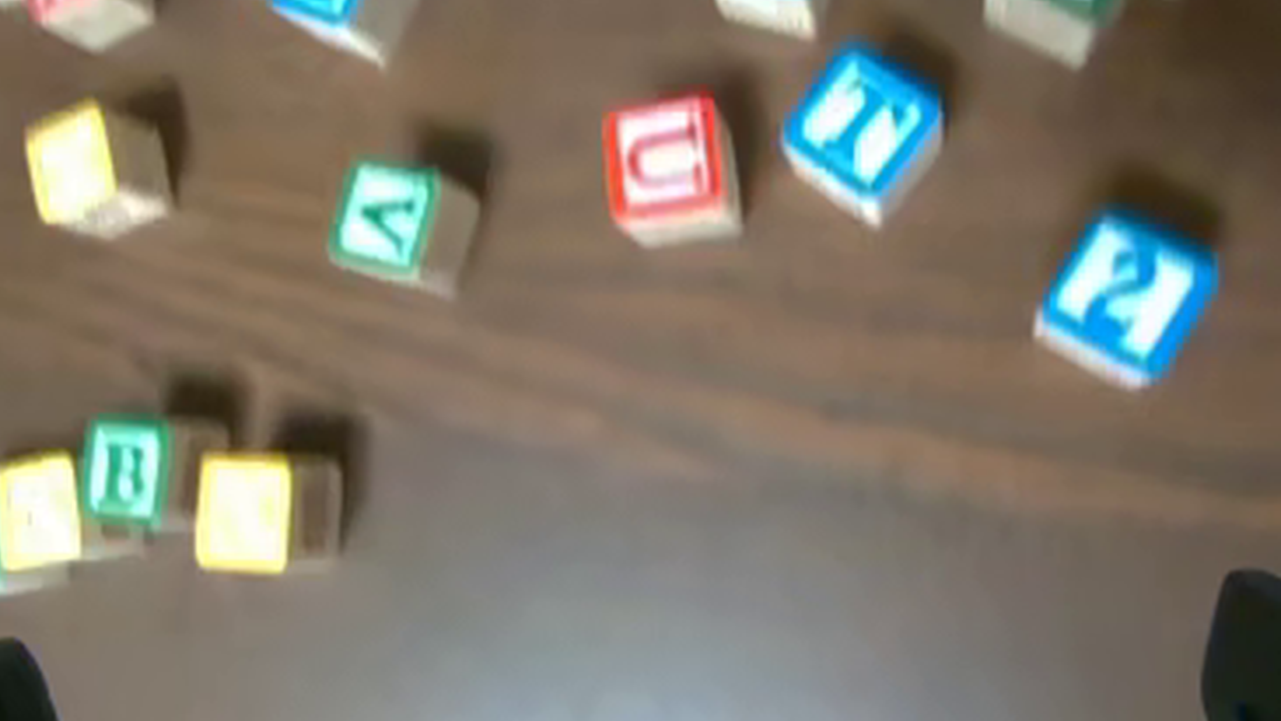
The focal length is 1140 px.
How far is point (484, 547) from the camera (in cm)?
33.1
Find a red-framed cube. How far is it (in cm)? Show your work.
Position in the image: (673, 162)
Endpoints: (608, 179), (732, 162)
Apparent size = √((732 - 608)² + (179 - 162)²) = 125 px
Actual size ≈ 3.3 cm
Distance from the camera = focal length × actual size / apparent size = 1140 × 3.3 / 125 = 30.1 cm
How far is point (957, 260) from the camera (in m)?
0.303
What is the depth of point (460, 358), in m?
0.342
